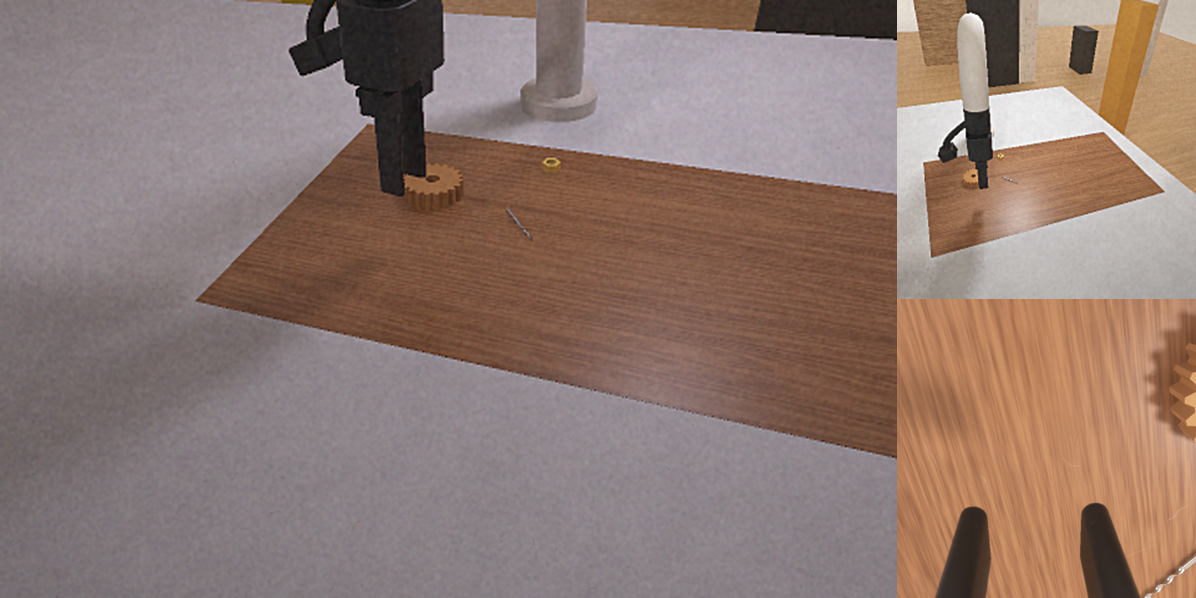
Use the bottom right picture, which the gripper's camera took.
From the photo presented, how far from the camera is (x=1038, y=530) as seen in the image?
18.4cm

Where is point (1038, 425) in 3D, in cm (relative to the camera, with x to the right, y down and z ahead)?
(-0.4, -1.0, 16.1)

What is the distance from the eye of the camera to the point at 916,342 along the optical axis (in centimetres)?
14.6

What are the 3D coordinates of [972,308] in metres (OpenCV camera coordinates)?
(-0.029, -0.055, 0.141)

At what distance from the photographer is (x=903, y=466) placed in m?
0.17

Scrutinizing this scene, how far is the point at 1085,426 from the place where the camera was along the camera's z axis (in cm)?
16.2

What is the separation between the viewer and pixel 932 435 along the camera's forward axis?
16.2 centimetres

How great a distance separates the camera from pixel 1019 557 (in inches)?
7.50

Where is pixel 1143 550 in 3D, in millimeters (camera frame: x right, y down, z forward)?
(51, 54, 191)

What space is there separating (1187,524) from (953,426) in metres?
0.12

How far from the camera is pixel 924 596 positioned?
0.20 metres

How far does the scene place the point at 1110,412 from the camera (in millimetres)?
160

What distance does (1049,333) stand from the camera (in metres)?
0.15
